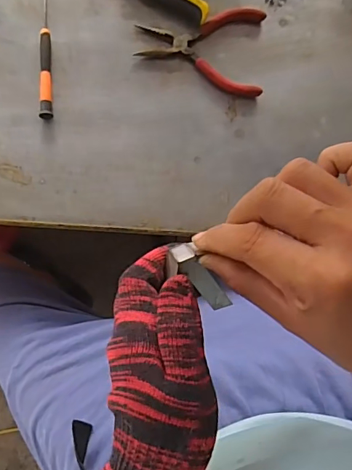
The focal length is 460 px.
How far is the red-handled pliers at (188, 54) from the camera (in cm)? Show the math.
Opposite edges: (135, 25), (259, 24)
True size across the line of sight: about 14.1 cm
Apparent size = sqrt((259 - 135)^2 + (25 - 24)^2) = 124 px
Distance = focal length * true size / apparent size = 460 * 14.1 / 124 = 52.3 cm
